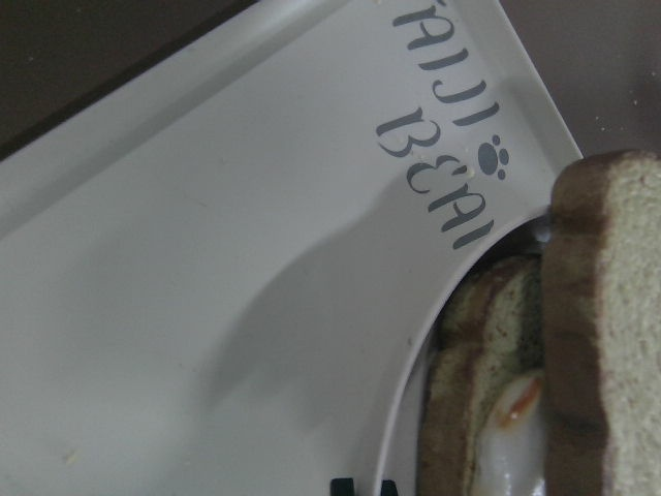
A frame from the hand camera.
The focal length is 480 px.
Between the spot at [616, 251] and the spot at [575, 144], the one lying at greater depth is the spot at [575, 144].
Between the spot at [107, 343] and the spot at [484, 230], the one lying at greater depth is the spot at [484, 230].
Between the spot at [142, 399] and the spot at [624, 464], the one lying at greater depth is the spot at [142, 399].
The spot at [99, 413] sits 6 inches from the camera.
